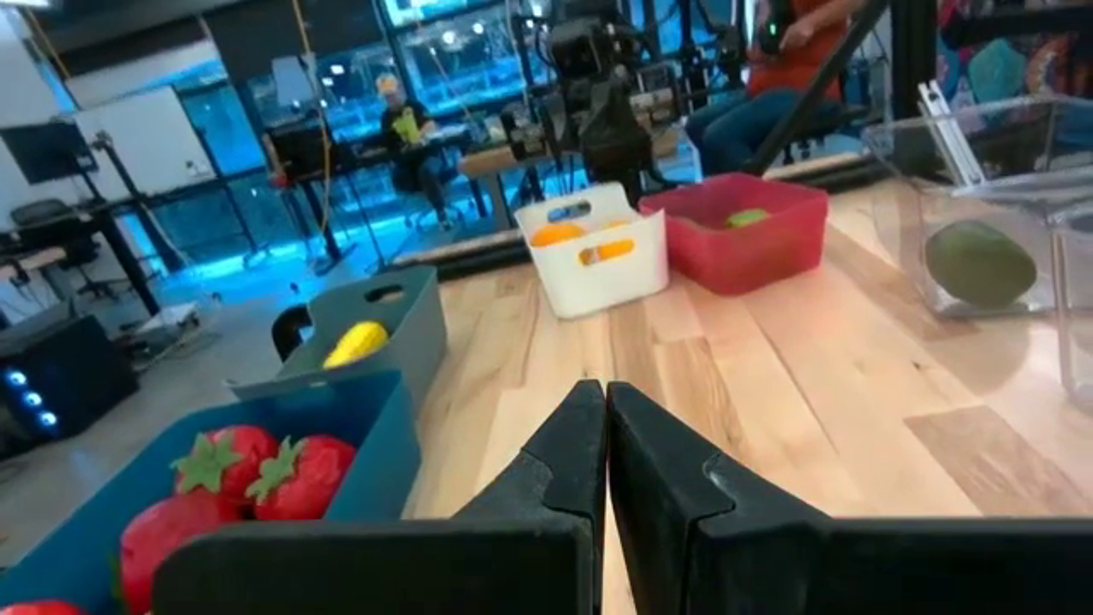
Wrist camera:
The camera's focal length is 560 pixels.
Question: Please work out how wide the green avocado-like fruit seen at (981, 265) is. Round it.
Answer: 3 inches

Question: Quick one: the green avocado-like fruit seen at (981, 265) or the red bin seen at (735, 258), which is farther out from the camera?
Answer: The red bin

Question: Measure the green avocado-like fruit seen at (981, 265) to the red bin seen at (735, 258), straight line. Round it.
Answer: 7 inches

